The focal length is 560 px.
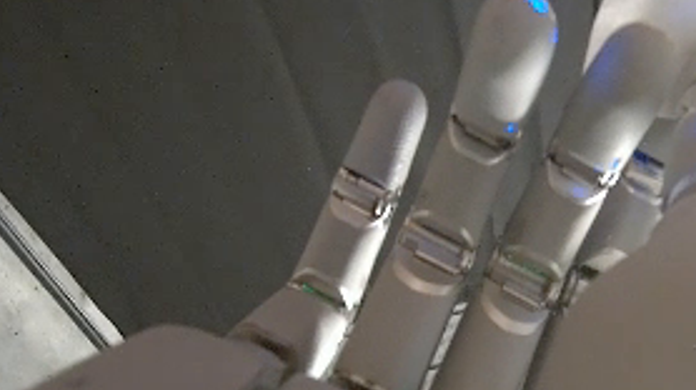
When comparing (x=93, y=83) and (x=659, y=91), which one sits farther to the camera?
(x=93, y=83)

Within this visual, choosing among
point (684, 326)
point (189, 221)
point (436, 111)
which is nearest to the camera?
point (684, 326)

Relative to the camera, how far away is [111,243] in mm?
850

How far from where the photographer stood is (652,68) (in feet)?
0.32

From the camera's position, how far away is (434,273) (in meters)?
0.12

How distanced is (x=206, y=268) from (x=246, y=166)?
0.560ft

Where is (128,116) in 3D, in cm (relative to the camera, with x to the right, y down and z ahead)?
(-24.0, -7.7, 75.7)

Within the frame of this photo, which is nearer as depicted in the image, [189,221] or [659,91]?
[659,91]

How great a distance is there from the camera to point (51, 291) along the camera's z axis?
2.913 ft

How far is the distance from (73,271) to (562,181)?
866 mm

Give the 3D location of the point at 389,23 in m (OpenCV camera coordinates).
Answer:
(0.054, -0.177, 0.677)

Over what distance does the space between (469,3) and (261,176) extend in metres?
0.33

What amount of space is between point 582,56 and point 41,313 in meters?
0.80

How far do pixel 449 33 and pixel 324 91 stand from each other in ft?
0.53

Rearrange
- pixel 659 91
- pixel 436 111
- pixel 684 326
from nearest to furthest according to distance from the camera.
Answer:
1. pixel 684 326
2. pixel 659 91
3. pixel 436 111

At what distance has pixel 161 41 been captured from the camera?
0.71 m

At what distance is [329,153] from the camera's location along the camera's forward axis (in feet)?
2.49

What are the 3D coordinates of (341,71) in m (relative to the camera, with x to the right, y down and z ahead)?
(0.001, -0.131, 0.707)

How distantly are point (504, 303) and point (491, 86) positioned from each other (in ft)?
0.14

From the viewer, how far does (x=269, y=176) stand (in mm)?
781

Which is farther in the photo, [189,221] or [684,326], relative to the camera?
[189,221]

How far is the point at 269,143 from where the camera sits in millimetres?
758

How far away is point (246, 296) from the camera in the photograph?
882 millimetres
